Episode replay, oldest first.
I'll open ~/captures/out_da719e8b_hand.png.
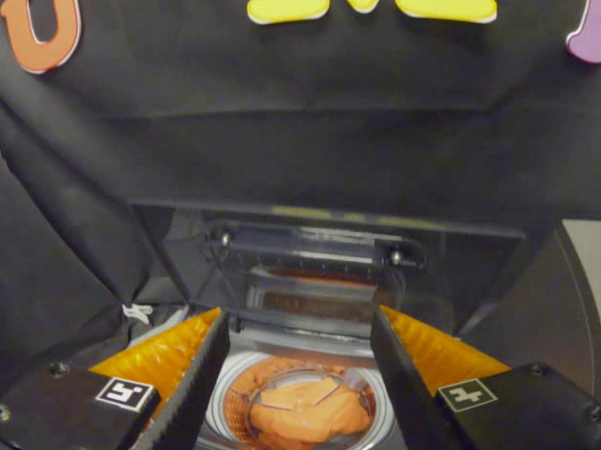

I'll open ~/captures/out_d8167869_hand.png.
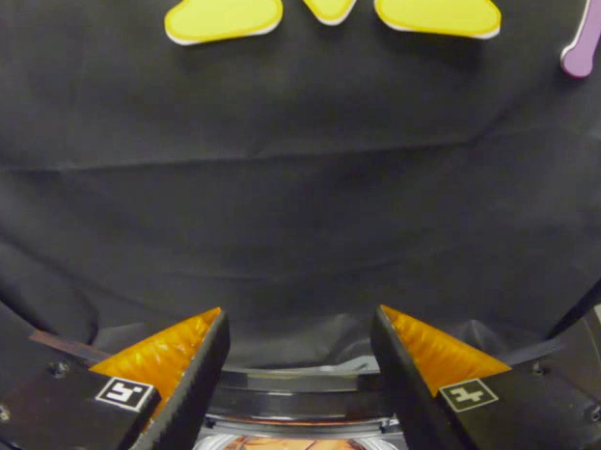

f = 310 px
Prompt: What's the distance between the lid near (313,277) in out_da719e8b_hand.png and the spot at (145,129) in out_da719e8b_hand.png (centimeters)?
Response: Best guess: 51.0 cm.

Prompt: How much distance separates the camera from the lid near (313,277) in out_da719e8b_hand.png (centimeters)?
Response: Looks like 29.4 cm.

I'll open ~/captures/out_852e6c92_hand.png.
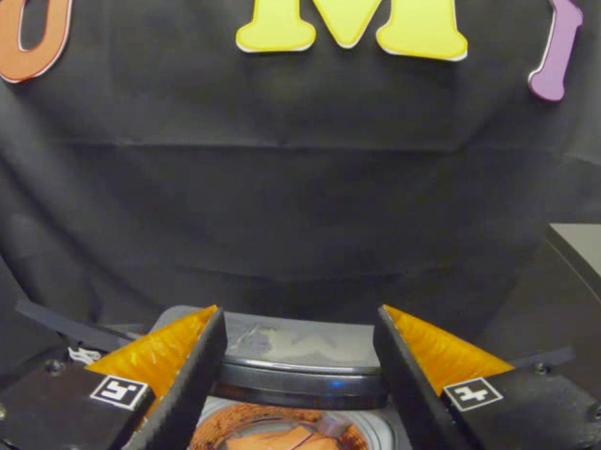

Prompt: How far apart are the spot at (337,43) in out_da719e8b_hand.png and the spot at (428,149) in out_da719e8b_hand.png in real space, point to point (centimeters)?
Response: About 27.5 cm apart.

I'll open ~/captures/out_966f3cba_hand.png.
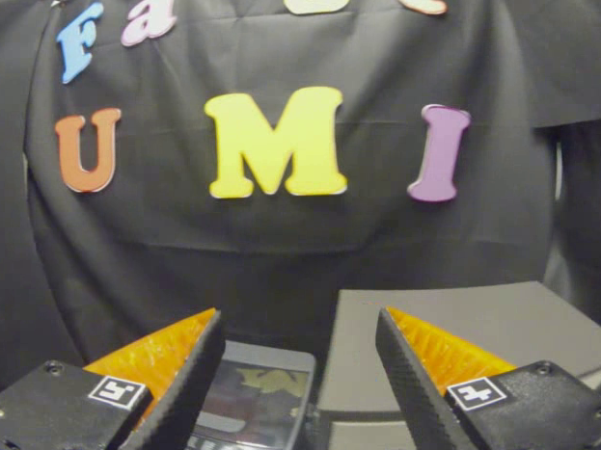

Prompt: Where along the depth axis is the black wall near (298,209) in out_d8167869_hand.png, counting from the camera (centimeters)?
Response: It's about 47.6 cm away.

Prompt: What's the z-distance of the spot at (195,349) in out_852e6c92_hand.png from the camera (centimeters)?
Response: 11.0 cm.

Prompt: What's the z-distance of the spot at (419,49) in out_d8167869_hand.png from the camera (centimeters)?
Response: Estimated at 28.1 cm.

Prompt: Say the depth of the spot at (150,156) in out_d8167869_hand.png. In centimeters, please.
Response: Close to 38.3 cm.

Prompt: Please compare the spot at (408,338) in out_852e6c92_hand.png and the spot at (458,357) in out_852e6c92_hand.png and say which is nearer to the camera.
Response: That's the spot at (458,357) in out_852e6c92_hand.png.

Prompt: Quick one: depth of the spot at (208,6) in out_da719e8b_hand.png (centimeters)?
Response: Close to 33.9 cm.

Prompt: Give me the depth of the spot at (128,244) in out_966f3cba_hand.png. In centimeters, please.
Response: The camera is 43.8 cm from the spot at (128,244) in out_966f3cba_hand.png.

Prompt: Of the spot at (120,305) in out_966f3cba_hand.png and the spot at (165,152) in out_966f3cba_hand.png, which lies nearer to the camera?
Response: It looks like the spot at (165,152) in out_966f3cba_hand.png is nearer.

